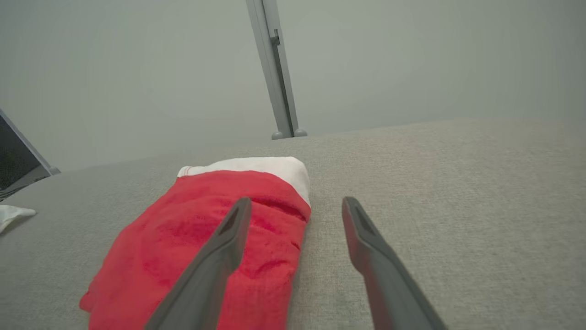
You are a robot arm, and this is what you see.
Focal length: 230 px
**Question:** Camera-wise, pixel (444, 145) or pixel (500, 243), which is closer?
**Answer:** pixel (500, 243)

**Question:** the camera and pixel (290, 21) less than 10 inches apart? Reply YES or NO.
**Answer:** NO

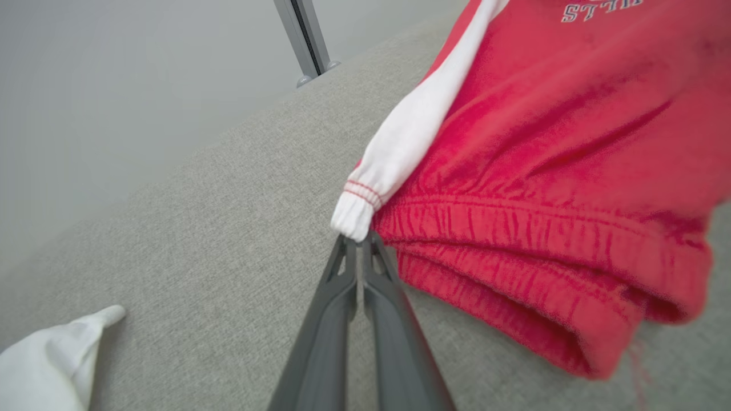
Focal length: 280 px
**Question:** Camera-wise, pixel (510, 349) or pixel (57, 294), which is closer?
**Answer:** pixel (510, 349)

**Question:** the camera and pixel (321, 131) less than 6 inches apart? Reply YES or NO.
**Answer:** NO

